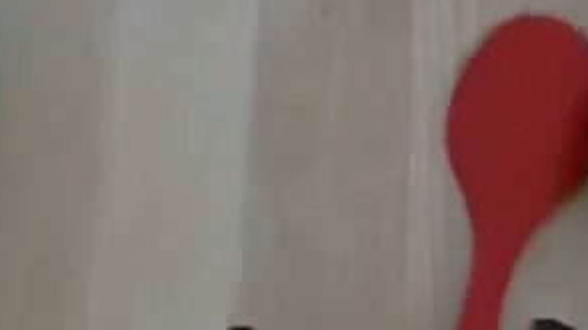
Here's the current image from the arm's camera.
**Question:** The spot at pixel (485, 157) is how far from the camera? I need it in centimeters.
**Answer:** 18.1

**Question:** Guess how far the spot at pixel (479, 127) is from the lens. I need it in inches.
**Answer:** 7.2

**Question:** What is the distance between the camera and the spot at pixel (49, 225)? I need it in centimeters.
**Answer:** 19.9

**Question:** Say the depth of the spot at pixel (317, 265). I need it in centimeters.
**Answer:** 18.2

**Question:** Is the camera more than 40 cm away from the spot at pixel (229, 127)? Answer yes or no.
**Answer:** No.

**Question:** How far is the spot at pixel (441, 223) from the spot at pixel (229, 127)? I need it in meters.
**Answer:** 0.069

